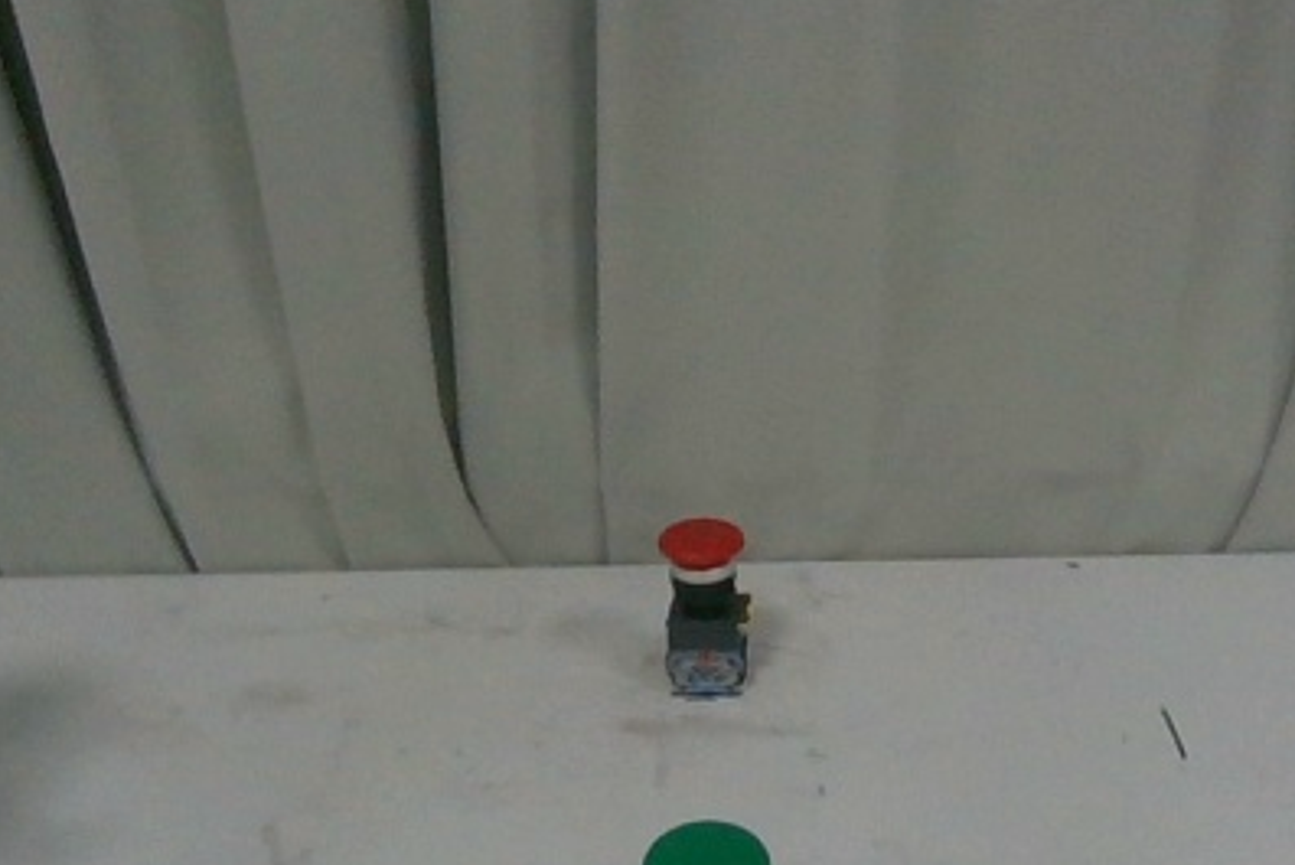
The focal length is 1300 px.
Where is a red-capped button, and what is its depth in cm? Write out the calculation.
Position in the image: (696, 546)
Edges: (660, 545), (742, 545)
Size in the image = 742 − 660 = 82 px
Real size ≈ 3.6 cm
Distance = focal length × real size ÷ size in the image = 1300 × 3.6 ÷ 82 = 57.1 cm
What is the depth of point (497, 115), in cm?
55.6
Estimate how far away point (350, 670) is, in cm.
63.0
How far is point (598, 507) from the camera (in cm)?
68.6
